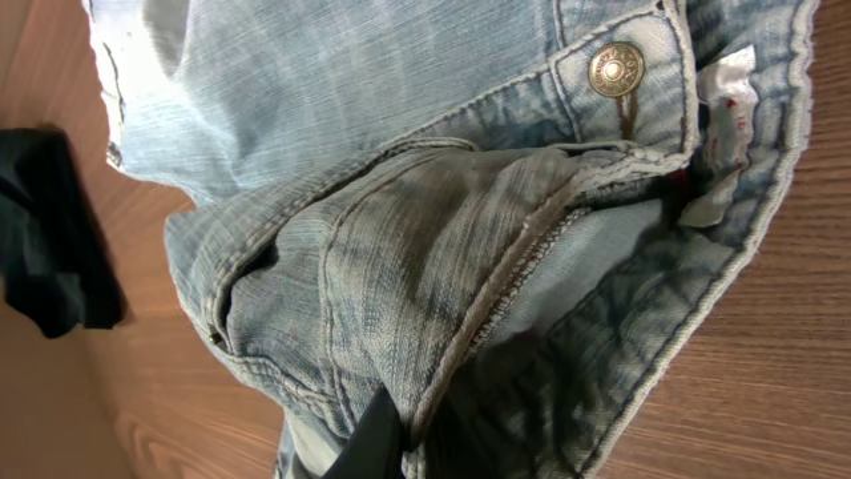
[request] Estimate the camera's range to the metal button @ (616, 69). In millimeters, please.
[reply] 143 millimeters.
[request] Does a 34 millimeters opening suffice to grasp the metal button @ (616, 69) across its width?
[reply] Yep.
